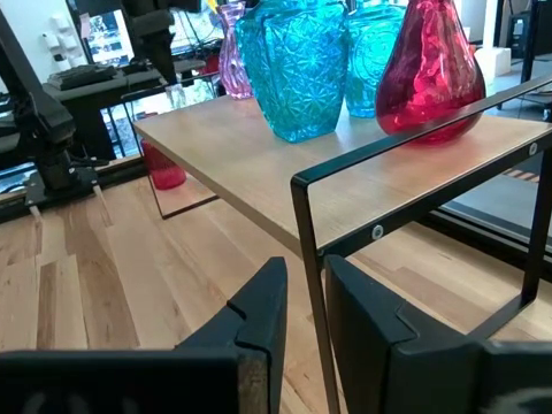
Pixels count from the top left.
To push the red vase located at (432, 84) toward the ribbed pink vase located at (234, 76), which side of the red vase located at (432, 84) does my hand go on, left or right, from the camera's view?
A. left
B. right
B
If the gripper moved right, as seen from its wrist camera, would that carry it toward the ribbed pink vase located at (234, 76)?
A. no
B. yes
A
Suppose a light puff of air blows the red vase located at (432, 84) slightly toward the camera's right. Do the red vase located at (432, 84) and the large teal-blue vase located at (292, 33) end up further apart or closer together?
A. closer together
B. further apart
B
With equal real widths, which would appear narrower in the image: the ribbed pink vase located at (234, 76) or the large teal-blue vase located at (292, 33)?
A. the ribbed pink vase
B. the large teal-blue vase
A
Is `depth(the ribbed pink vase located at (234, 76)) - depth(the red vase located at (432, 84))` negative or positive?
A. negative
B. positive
B
